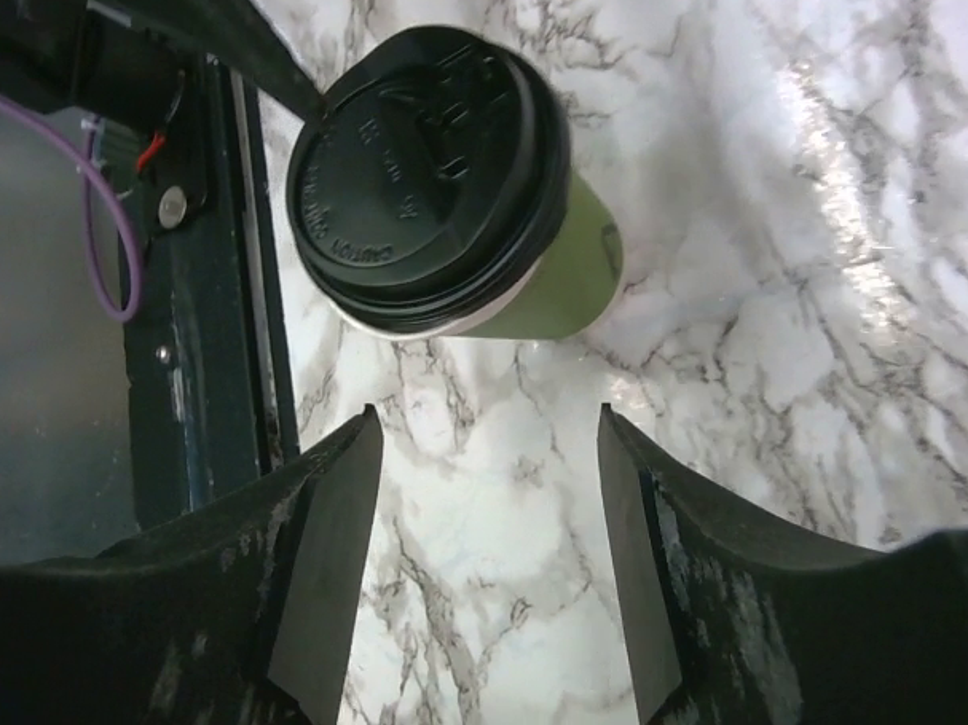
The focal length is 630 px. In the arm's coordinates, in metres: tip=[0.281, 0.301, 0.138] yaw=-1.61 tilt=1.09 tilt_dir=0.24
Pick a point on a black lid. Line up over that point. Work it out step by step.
Black lid: pixel (429, 182)
Spot straight below the gripper: (641, 436)
Error right in the picture ≈ -0.019 m
Error up in the picture ≈ 0.067 m
Picture right, in the arm's axes = (cos(yaw), sin(yaw)) = (cos(-1.61), sin(-1.61)) = (-0.039, -0.999)
Picture up, in the arm's axes = (-sin(yaw), cos(yaw)) = (0.999, -0.039)
Move = error right × picture right + error up × picture up = -0.019 × (-0.039, -0.999) + 0.067 × (0.999, -0.039) = (0.068, 0.016) m
Goal = tip + move = (0.281, 0.301) + (0.068, 0.016) = (0.349, 0.317) m
Length of the move = √(0.068² + 0.016²) = 0.070 m
Lined up already (within 0.02 m)? 0.070 ≥ 0.02, so no
